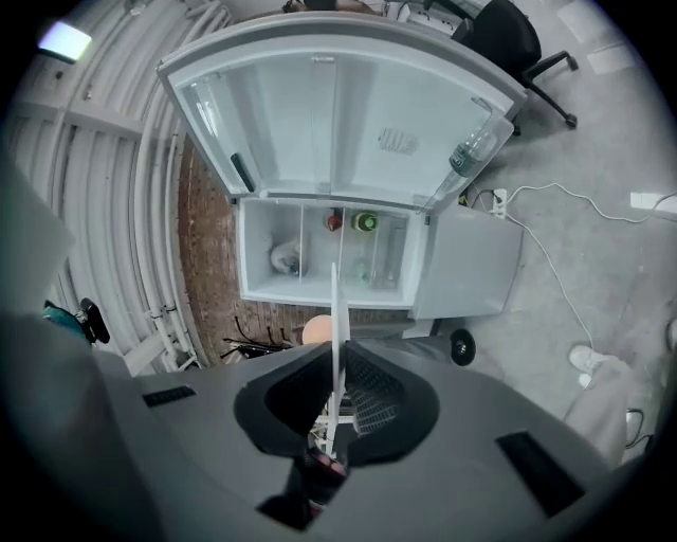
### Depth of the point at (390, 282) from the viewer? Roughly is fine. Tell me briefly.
The point at (390, 282) has a depth from the camera of 0.82 m.

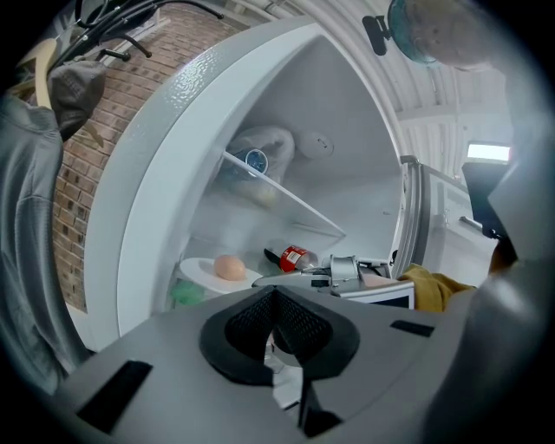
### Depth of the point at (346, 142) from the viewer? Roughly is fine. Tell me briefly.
The point at (346, 142) has a depth from the camera of 0.30 m.

